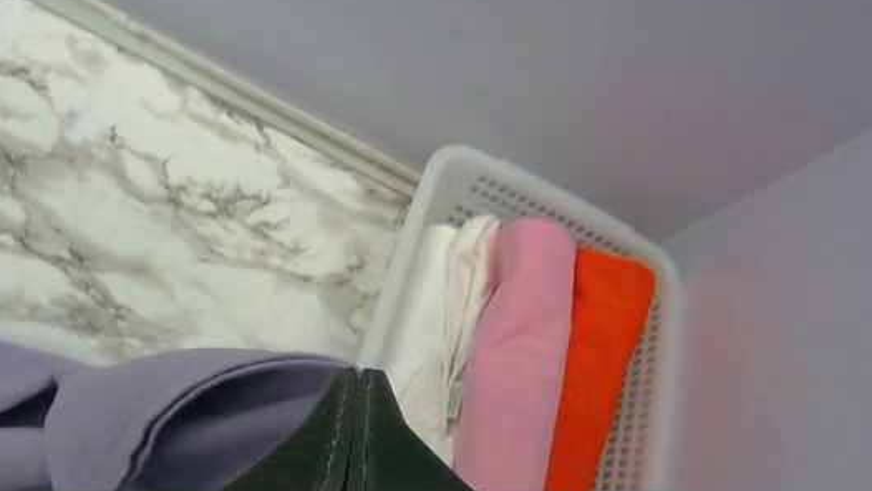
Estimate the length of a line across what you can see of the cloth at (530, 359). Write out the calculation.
Physical size: about 7.9 cm
Endpoints: (471, 349), (564, 366)
Size in pixels = sqrt((564 - 471)^2 + (366 - 349)^2) = 95 px
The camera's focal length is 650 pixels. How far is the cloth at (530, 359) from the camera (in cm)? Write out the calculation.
Depth = focal length * physical size / size in pixels = 650 * 7.9 / 95 = 54.1 cm
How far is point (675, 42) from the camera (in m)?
0.456
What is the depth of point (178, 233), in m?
0.555
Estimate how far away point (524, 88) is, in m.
0.537
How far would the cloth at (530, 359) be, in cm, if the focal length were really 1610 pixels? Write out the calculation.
Depth = focal length * physical size / size in pixels = 1610 * 7.9 / 95 = 133.9 cm
